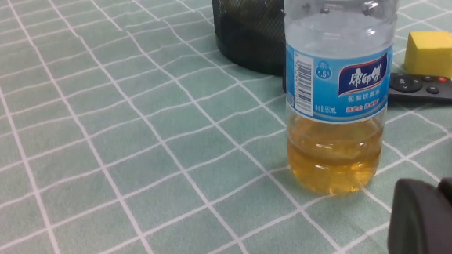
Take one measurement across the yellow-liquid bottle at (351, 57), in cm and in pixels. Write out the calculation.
True size ≈ 6.0 cm
Opposite edges: (286, 57), (392, 57)
Size in the image = 392 - 286 = 106 px
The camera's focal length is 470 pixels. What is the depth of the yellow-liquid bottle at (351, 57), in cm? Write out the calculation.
Distance from the camera = focal length × true size / size in the image = 470 × 6.0 / 106 = 26.6 cm
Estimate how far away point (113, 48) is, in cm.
51.7
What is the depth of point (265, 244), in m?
0.285
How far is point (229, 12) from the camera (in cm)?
45.0
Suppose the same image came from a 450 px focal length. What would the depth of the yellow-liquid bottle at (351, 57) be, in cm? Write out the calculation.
Distance from the camera = focal length × true size / size in the image = 450 × 6.0 / 106 = 25.5 cm
